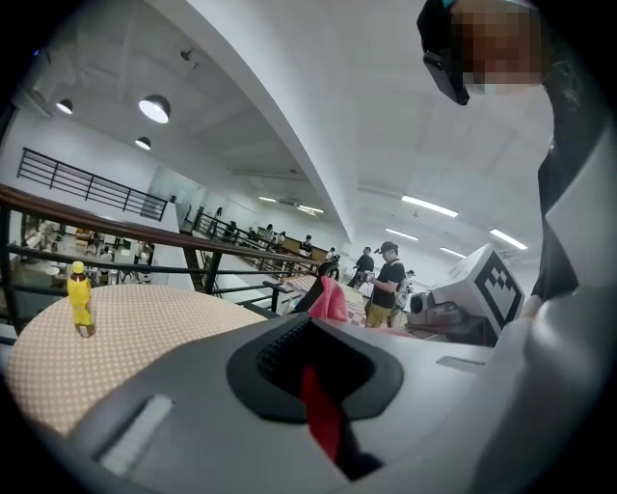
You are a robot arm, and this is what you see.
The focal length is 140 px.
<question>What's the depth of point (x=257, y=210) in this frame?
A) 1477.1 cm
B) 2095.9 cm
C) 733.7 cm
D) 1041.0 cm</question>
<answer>C)</answer>
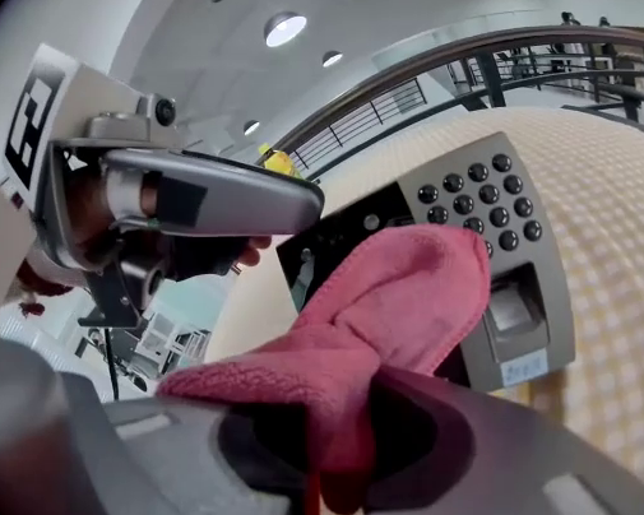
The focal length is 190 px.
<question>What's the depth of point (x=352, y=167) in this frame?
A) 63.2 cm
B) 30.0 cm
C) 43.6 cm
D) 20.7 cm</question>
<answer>A)</answer>
